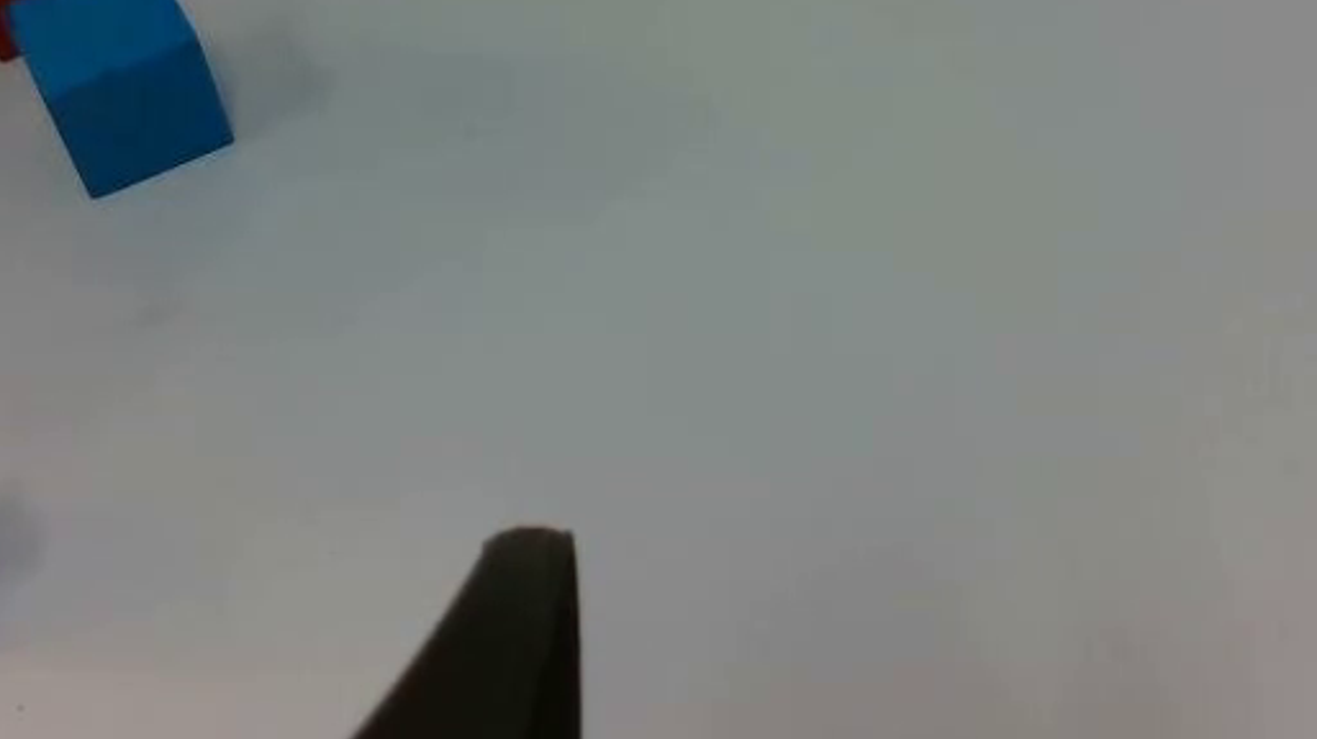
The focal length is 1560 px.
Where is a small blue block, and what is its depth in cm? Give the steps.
Position in the image: (109, 42)
Endpoints: (49, 107), (195, 36)
Size in the image = √((195 − 49)² + (107 − 36)²) = 162 px
Actual size ≈ 4.8 cm
Distance = focal length × actual size / size in the image = 1560 × 4.8 / 162 = 46.2 cm
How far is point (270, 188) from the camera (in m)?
0.51
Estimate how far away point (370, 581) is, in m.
0.42
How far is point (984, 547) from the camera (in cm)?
42.2
